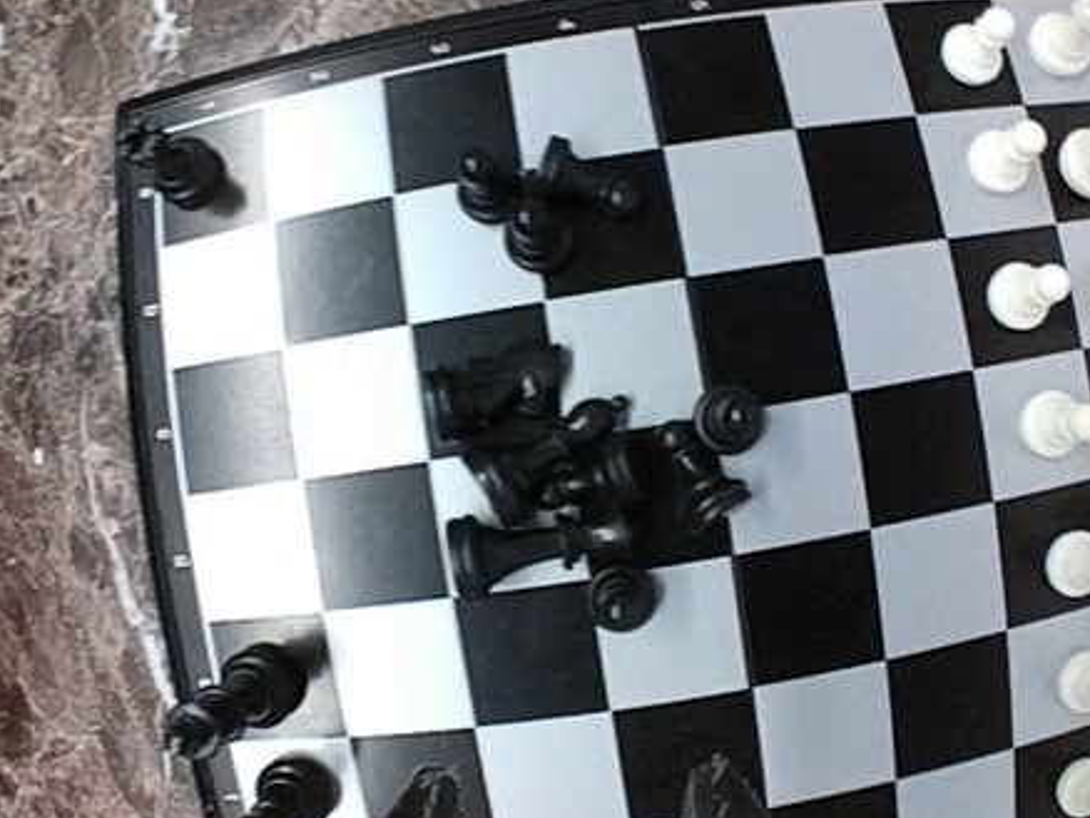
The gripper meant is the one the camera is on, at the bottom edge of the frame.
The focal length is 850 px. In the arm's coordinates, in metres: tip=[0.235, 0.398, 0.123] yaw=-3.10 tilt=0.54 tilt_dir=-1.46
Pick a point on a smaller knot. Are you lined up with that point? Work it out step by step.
Smaller knot: at (543, 202)
Spot straight below the gripper: (591, 642)
Error right in the image ≈ -0.009 m
Error up in the image ≈ 0.096 m
Image right, in the arm's axes = (cos(yaw), sin(yaw)) = (cos(-3.10), sin(-3.10)) = (-0.999, -0.042)
Image up, in the arm's axes = (-sin(yaw), cos(yaw)) = (0.042, -0.999)
Move = error right × image right + error up × image up = -0.009 × (-0.999, -0.042) + 0.096 × (0.042, -0.999) = (0.013, -0.096) m
New position = tip + move = (0.235, 0.398) + (0.013, -0.096) = (0.248, 0.302) m
Length of the move = √(0.013² + (-0.096)²) = 0.097 m
Lined up (within 0.02 m)? 0.097 ≥ 0.02, so no
